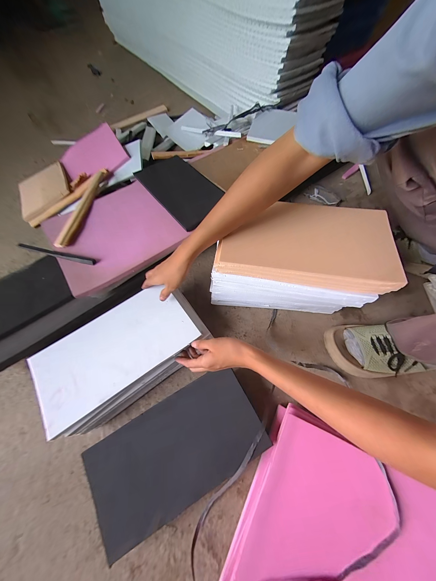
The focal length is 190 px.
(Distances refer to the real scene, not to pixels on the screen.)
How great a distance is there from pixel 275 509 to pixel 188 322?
1.052 feet

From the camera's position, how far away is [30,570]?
300 mm

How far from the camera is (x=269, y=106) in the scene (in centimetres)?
66.9

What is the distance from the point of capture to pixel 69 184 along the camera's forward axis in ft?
1.976

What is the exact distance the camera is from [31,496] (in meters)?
0.336

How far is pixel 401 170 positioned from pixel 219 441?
0.523 meters

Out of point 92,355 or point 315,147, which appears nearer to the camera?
point 315,147

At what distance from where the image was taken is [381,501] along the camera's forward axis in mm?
283

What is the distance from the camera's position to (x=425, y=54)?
14.3 cm

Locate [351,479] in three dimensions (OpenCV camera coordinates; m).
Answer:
(0.205, 0.290, 0.294)

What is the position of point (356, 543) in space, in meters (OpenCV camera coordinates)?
(0.195, 0.356, 0.270)

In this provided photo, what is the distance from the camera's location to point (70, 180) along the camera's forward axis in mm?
620

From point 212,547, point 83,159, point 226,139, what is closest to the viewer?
point 212,547

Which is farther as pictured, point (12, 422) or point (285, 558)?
point (12, 422)

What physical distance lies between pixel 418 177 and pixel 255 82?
0.687 m

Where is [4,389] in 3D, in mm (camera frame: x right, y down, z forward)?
(-461, 213, 413)

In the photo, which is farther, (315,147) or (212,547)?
(212,547)

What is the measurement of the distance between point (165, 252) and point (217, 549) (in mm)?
532

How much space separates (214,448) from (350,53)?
145.0cm

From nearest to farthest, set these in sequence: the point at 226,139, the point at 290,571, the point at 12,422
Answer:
the point at 290,571
the point at 12,422
the point at 226,139

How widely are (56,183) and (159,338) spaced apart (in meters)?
0.630

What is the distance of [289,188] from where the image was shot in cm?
26.4

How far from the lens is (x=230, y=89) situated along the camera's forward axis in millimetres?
743
